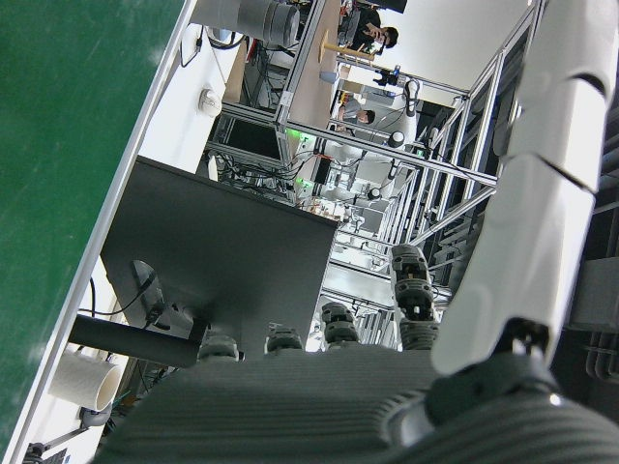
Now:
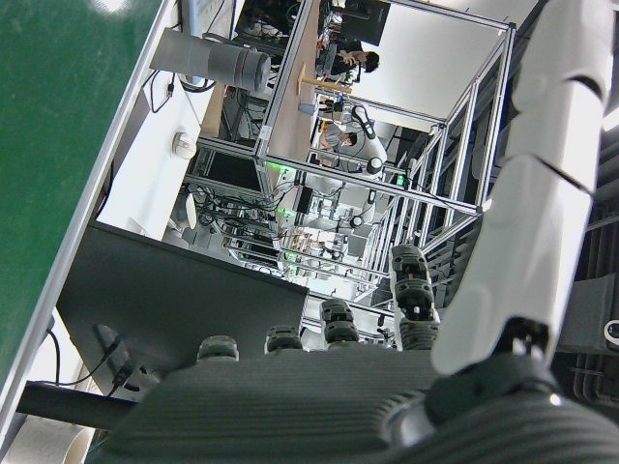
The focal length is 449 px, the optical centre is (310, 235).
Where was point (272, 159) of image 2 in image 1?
[292, 125]
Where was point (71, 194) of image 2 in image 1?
[137, 96]
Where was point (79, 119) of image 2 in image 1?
[147, 23]
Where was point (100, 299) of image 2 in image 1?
[138, 233]
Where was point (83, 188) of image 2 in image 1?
[146, 92]
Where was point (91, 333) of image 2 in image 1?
[128, 269]
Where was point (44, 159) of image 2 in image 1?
[118, 56]
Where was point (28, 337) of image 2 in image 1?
[99, 224]
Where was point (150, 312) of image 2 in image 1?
[185, 247]
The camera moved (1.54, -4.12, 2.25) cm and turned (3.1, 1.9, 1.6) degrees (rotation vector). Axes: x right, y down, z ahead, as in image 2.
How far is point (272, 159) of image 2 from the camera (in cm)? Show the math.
Same point in image 1: (292, 125)
Lens distortion: small
Corrected for the turn = (292, 125) rotated by (-3.1, -1.9, -1.6) degrees = (275, 151)
Parallax in y = 151 − 159 = -8 px, too small to triangulate
Depth ≈ 232.1 cm
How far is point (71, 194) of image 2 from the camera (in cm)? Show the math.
Same point in image 1: (137, 96)
Lens distortion: small
Corrected for the turn = (137, 96) rotated by (-3.1, -1.9, -1.6) degrees = (119, 126)
Parallax in y = 126 − 194 = -68 px
Pixels from centre = 126 − 235 = -109 px
Depth = (focal length × move down − pixels from centre × move ahead) / parallax = (449 × (-4.12) − (-109) × 2.25) / (-68) = (-1849.88 − (-245.25)) / (-68) = -1604.63 / (-68) = 23.6 cm
